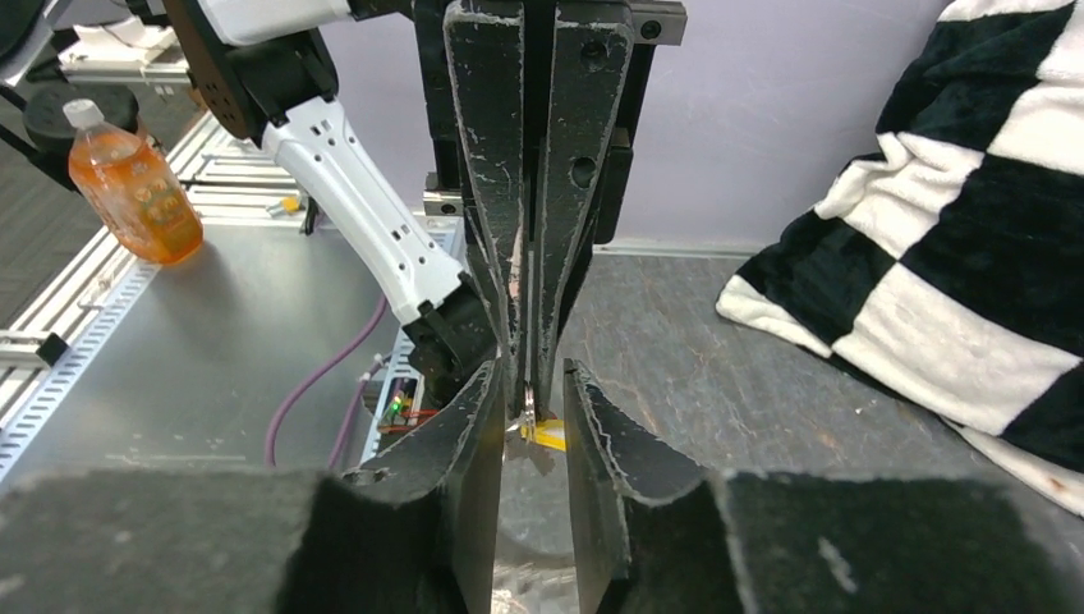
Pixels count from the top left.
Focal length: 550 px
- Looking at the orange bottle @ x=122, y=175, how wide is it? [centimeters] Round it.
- Roughly 10 centimeters.
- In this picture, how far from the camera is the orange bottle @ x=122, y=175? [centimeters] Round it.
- Roughly 62 centimeters.
